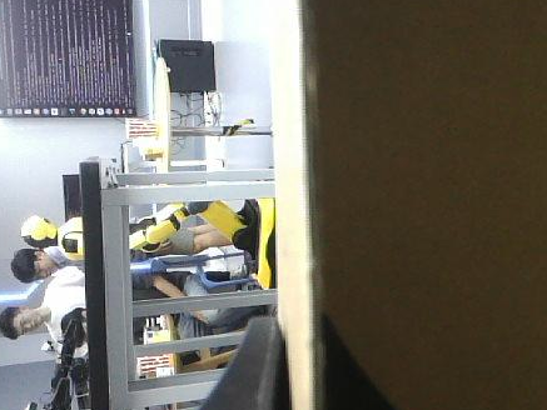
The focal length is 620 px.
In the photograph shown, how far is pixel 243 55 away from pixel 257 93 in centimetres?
35.2

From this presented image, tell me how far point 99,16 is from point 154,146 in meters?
2.038

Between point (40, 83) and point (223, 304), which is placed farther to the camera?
point (40, 83)

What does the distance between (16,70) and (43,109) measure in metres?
0.312

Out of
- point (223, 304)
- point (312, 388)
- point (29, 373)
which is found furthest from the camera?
point (29, 373)

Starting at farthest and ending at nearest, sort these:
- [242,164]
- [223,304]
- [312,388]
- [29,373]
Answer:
[29,373], [242,164], [223,304], [312,388]

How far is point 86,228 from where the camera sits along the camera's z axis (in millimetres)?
1435

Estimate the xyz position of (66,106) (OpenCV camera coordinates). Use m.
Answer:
(-1.483, -0.708, 4.488)

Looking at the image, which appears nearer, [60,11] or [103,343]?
[103,343]

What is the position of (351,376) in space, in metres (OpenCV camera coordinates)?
(0.011, 0.025, 0.091)

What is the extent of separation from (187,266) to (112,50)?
191.7cm

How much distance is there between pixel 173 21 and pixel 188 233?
1.873 metres

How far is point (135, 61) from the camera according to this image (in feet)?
14.721

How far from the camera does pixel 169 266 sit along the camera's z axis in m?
3.367

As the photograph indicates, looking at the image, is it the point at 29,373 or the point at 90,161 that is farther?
the point at 29,373

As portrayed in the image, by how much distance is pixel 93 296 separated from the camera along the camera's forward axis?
1471mm

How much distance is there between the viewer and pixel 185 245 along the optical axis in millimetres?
3321

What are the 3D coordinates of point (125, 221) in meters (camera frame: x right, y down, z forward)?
(-0.358, 0.041, 1.512)

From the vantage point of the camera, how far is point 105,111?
178.24 inches

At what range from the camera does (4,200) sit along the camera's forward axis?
455.5 centimetres

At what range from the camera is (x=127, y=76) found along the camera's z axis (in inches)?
177.23

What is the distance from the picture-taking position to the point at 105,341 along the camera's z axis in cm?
150.8

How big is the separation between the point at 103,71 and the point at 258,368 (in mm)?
4649
